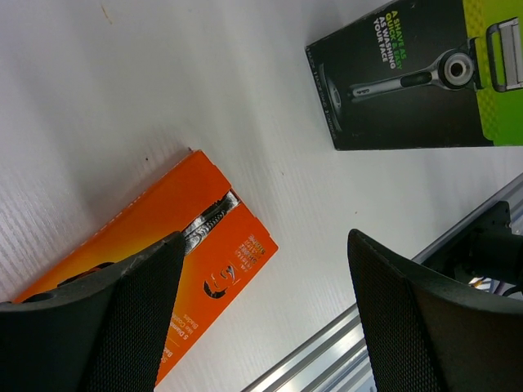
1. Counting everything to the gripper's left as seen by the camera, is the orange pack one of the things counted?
yes
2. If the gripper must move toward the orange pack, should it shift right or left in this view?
left
